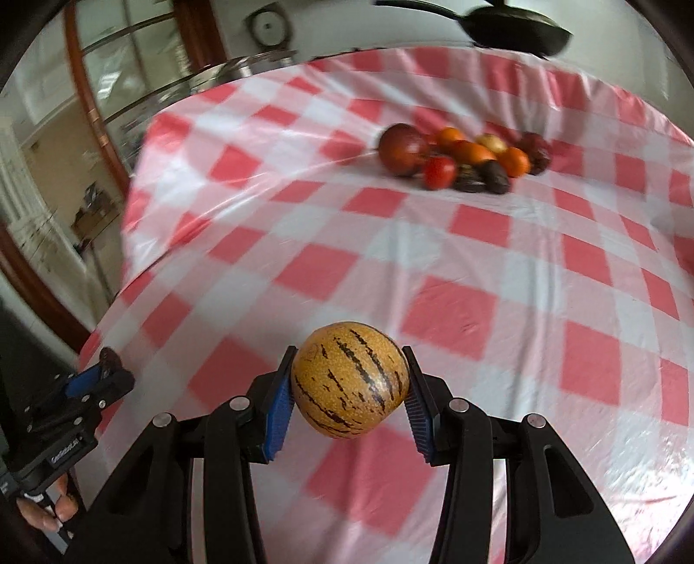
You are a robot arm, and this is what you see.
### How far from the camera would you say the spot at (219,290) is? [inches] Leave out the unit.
8.8

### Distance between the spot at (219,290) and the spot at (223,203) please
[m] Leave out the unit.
0.155

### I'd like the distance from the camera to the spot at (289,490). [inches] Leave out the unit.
4.3

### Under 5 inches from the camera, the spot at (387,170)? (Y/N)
N

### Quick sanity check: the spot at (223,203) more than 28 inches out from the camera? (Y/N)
N

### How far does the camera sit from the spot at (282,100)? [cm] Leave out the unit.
32.6

